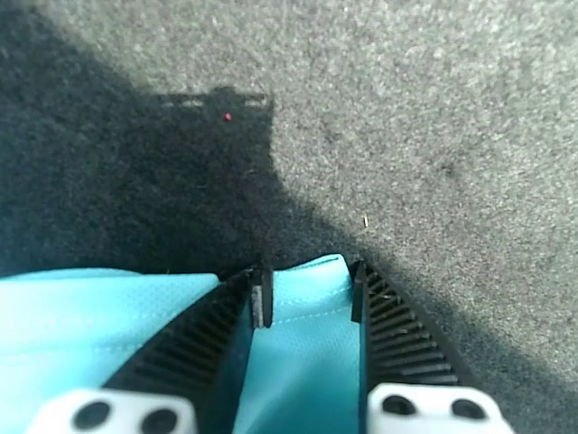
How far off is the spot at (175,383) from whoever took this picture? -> Around 8.4 cm.
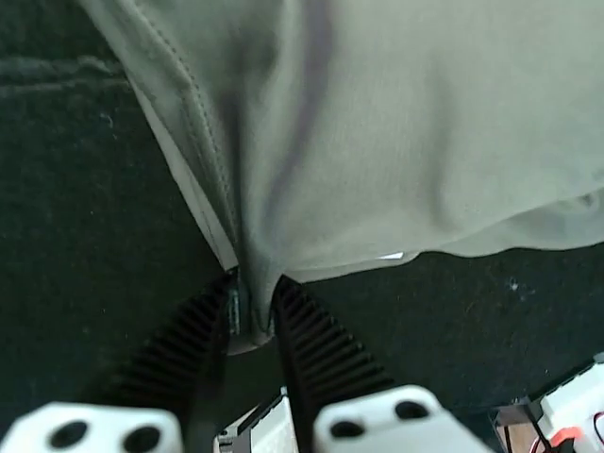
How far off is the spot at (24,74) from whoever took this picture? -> Around 13.5 cm.
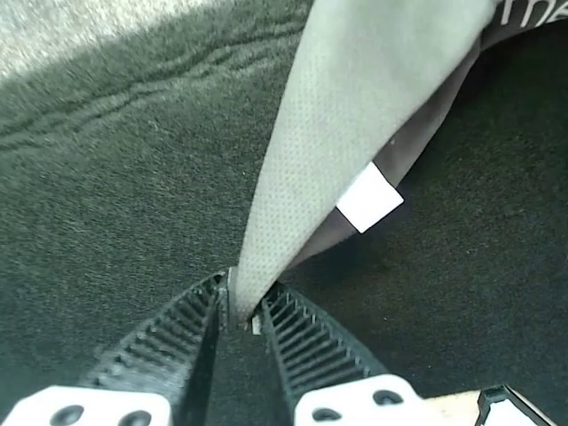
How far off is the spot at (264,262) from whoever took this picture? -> Around 12.4 cm.
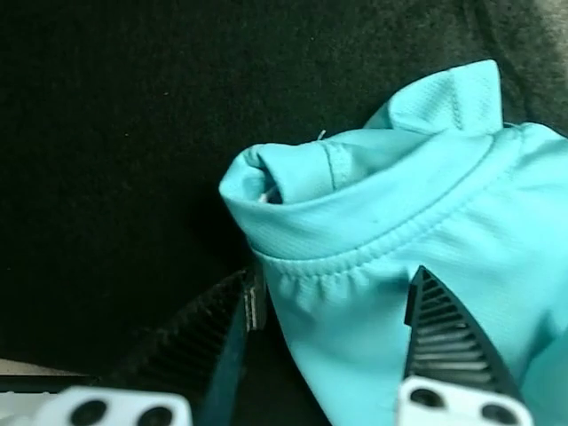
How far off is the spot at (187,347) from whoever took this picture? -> Around 9.4 cm.
